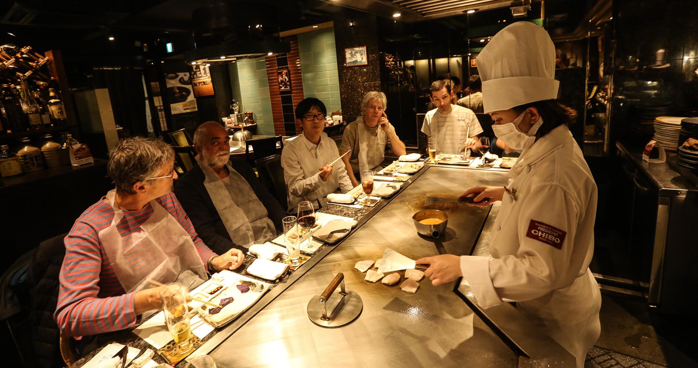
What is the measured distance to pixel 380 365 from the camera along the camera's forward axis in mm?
1022

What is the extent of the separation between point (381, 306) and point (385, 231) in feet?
2.08

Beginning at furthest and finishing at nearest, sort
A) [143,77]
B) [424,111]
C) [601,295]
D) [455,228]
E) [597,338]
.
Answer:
[143,77]
[424,111]
[601,295]
[455,228]
[597,338]

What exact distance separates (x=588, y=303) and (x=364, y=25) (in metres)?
5.69

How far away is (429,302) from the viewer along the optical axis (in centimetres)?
129

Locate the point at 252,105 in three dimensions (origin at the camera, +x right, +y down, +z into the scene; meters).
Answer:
(-2.81, -2.30, 10.23)

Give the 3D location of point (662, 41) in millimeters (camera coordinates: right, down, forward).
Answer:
(3029, -1379, 3379)

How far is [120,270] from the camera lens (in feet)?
5.34

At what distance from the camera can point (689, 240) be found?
2473 millimetres

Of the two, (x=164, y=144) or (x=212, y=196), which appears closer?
(x=164, y=144)

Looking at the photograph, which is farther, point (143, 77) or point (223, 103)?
point (223, 103)

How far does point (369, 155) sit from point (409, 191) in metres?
1.82

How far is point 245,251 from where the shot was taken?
7.26 ft

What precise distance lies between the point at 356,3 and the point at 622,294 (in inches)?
121

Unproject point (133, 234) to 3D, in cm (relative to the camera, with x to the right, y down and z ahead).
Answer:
(-102, 24, 166)

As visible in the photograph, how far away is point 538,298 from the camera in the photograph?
1340mm

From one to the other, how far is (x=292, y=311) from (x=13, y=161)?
14.3 ft

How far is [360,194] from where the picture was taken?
2553 mm

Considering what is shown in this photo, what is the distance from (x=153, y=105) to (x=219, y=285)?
8272 mm

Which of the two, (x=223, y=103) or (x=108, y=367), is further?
(x=223, y=103)

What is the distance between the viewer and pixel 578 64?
4246mm

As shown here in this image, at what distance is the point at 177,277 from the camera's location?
1793mm

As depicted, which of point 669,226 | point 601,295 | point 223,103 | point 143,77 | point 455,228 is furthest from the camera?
point 223,103
